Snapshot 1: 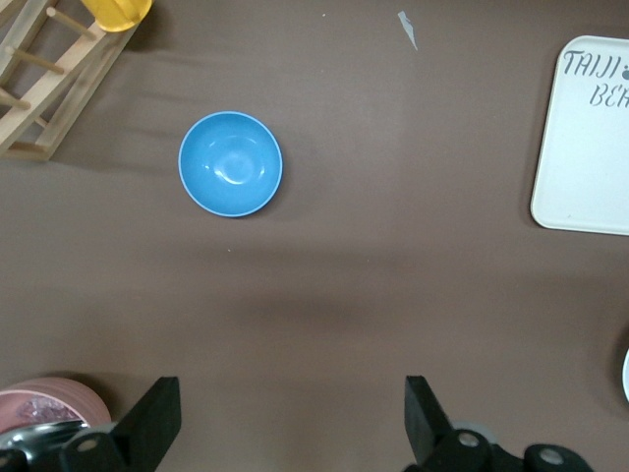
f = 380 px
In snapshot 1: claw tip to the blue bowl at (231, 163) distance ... 42.0 centimetres.
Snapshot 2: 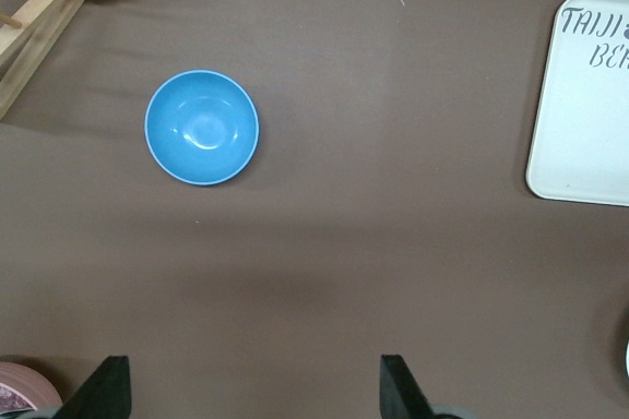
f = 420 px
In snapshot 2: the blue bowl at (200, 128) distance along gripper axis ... 38.9 centimetres.
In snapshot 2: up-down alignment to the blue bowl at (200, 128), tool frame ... 12.6 centimetres up.
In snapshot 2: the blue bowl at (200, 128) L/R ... Left.
